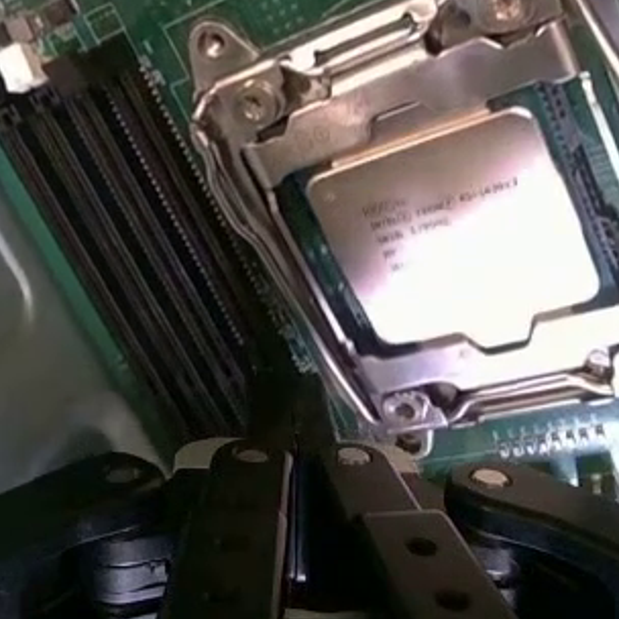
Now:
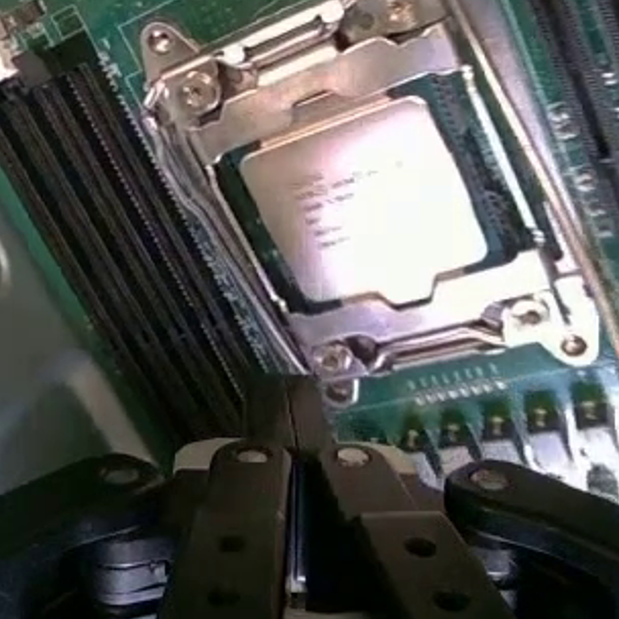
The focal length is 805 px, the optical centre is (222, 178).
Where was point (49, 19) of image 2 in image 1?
[82, 19]
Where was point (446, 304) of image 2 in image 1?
[546, 348]
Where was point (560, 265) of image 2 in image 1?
out of view
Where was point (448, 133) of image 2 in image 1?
[558, 150]
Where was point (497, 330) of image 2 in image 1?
[605, 378]
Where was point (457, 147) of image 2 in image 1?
[566, 166]
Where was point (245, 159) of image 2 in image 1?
[313, 181]
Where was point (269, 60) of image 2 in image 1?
[345, 65]
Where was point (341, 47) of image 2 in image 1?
[431, 51]
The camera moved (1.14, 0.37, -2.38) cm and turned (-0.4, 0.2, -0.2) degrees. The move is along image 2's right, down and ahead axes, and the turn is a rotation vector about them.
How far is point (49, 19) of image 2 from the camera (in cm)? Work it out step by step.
In image 1: (82, 19)
Lens distortion: small
With the camera's turn undone = (82, 19) rotated by (0.4, -0.2, 0.2) degrees = (79, 13)
Shift in x = 79 - 49 = 30 px
Pixels from centre = 79 - 222 = -143 px
Depth = (focal length * move right - pixels from centre * move ahead) / shift = (805 * 1.14 - (-143) * (-2.38)) / 30 = (917.7 - 340.34) / 30 = 577.36 / 30 = 19.2 cm
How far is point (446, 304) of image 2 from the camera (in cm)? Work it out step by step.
In image 1: (546, 348)
Lens distortion: small
With the camera's turn undone = (546, 348) rotated by (0.4, -0.2, 0.2) degrees = (542, 343)
Shift in x = 542 - 446 = 96 px
Pixels from centre = 542 - 222 = 320 px
Depth = (focal length * move right - pixels from centre * move ahead) / shift = (805 * 1.14 - 320 * (-2.38)) / 96 = (917.7 - (-761.6)) / 96 = 1679.3 / 96 = 17.5 cm
